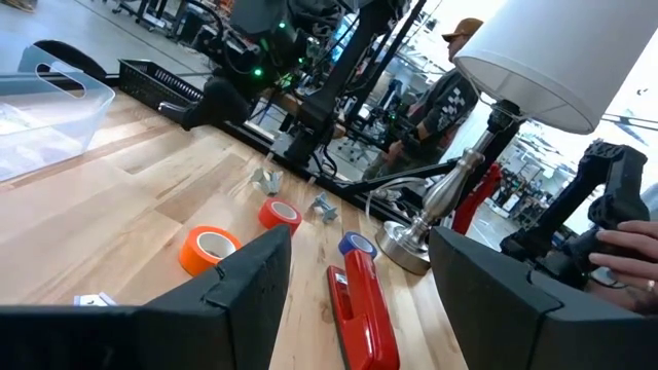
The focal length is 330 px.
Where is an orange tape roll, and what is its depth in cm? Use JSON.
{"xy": [211, 243], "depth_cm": 36.5}
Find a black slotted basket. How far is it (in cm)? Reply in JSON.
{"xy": [147, 81], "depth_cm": 60.3}
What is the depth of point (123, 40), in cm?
364.5
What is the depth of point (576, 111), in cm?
45.1
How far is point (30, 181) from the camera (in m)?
0.32
